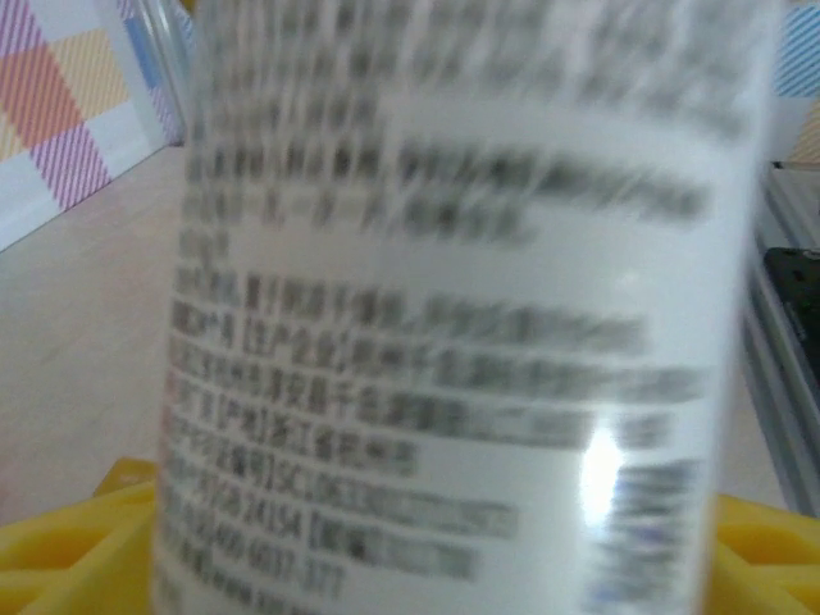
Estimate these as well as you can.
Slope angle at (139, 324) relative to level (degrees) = 0
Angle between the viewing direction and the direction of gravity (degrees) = 51
